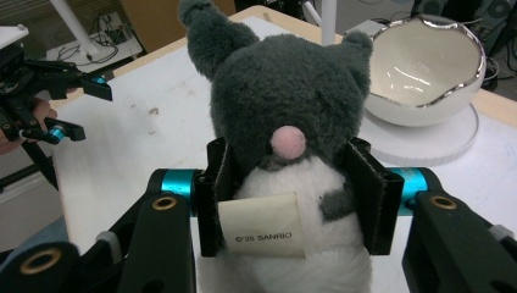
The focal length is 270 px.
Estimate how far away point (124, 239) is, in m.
0.07
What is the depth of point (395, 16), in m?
1.75
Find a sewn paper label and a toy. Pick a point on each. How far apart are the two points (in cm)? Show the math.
Sewn paper label: at (261, 226), depth: about 6.9 cm
Toy: at (292, 84), depth: about 7.8 cm
Offset in the image plane: about 4.0 cm
Depth offset = 7.8 - 6.9 = 0.9 cm
Straight-line distance = sqrt(offset in the image plane^2 + depth offset^2) = sqrt(4.0^2 + 0.9^2) = 4.1 cm
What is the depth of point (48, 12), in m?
2.21
